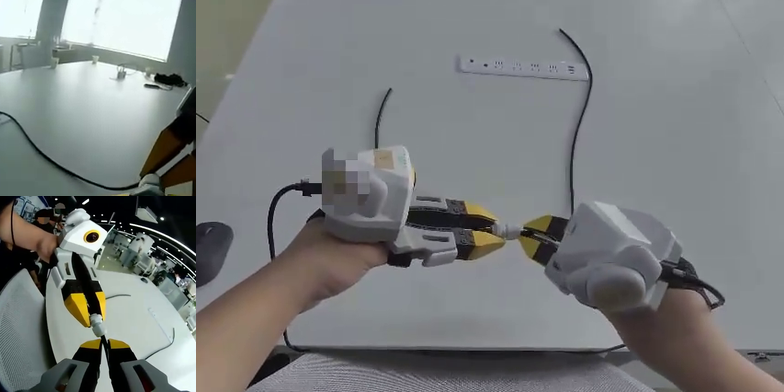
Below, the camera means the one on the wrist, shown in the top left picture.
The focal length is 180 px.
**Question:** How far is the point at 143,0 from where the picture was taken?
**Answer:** The point at 143,0 sits about 239.2 cm away.

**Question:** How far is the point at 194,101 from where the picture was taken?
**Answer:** The point at 194,101 sits about 15.1 cm away.

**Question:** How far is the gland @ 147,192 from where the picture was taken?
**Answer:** The gland @ 147,192 sits about 9.7 cm away.

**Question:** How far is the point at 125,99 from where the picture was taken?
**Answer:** The point at 125,99 sits about 92.3 cm away.

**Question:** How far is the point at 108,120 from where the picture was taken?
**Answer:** The point at 108,120 sits about 65.3 cm away.

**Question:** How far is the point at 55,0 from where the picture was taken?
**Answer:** The point at 55,0 sits about 319.1 cm away.

